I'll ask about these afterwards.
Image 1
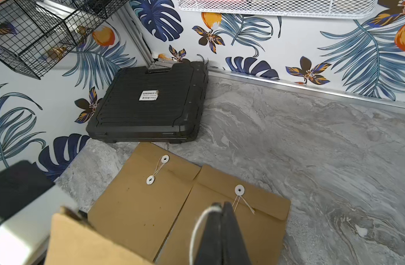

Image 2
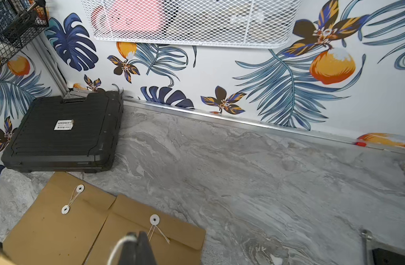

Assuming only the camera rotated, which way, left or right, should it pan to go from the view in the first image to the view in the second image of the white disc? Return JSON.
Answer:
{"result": "right"}
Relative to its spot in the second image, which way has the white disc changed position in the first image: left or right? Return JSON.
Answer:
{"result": "right"}
